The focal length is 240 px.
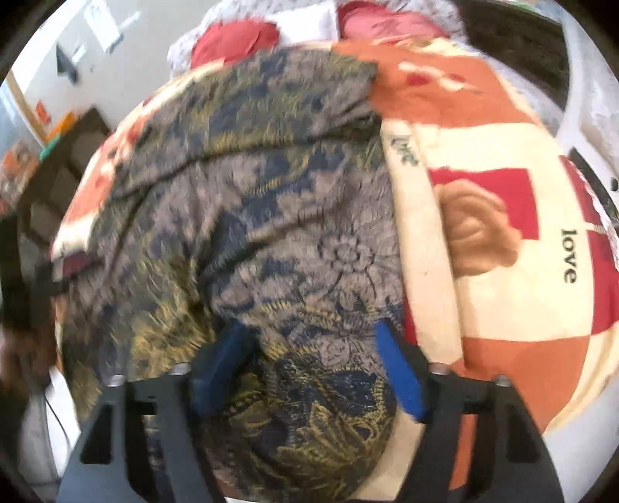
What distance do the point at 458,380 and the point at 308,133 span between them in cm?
23.3

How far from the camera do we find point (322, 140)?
0.682 ft

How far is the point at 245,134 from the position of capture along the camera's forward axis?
0.232 meters

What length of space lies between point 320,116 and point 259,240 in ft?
0.541

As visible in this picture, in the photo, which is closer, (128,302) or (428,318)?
(428,318)

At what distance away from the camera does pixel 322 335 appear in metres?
0.117

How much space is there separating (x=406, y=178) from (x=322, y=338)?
15.2 centimetres

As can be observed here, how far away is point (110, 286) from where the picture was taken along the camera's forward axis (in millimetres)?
190

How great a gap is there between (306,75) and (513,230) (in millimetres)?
310

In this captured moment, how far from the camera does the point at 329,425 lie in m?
0.086

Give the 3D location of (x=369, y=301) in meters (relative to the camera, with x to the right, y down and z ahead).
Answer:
(0.033, 0.023, 0.128)

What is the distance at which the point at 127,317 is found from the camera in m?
0.153

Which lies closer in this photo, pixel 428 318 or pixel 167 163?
pixel 428 318

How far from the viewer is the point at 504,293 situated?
150 millimetres

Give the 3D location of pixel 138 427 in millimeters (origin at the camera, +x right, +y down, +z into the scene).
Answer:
(-60, 58, 51)

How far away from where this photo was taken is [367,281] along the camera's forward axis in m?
0.134

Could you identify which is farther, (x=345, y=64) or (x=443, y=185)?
(x=345, y=64)

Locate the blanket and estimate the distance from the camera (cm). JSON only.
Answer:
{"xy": [503, 302], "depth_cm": 14.8}
